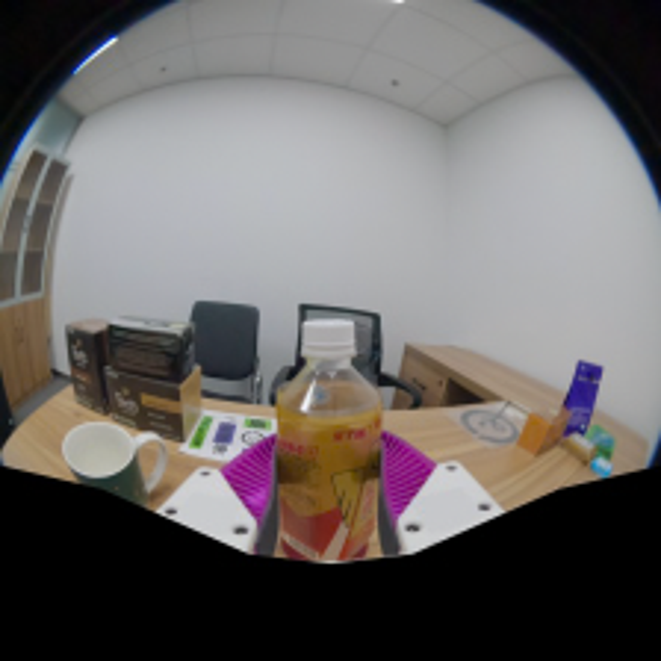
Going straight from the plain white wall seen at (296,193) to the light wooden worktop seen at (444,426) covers 5 feet.
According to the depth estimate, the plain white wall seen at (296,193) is 4 feet from the camera.
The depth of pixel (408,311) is 5 feet.
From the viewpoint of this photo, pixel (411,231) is 5 feet away.
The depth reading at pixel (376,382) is 4 feet.
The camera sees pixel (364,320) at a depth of 4 feet.
